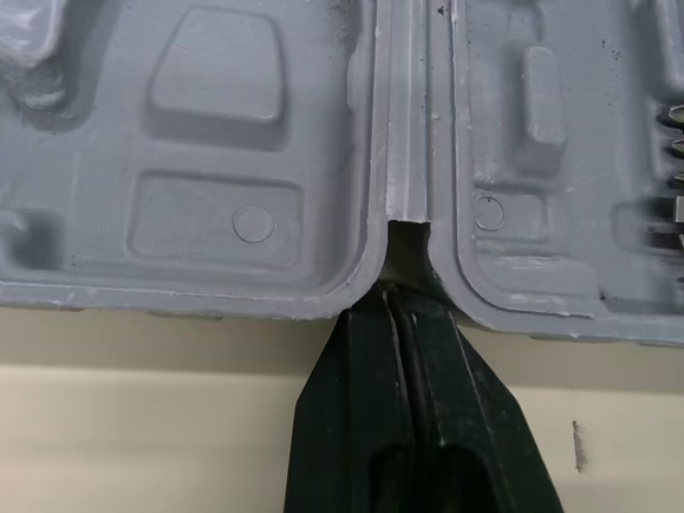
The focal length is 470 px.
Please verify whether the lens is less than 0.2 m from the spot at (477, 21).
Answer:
Yes.
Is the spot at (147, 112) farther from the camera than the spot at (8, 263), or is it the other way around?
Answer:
The spot at (147, 112).
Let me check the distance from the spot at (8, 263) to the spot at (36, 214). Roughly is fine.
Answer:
0.02 m.
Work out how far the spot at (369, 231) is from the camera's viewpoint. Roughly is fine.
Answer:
0.08 m.
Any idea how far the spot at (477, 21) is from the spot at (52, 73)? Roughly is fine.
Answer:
0.09 m.
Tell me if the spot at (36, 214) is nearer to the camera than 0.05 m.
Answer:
No.
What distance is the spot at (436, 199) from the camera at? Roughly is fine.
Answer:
0.08 m.
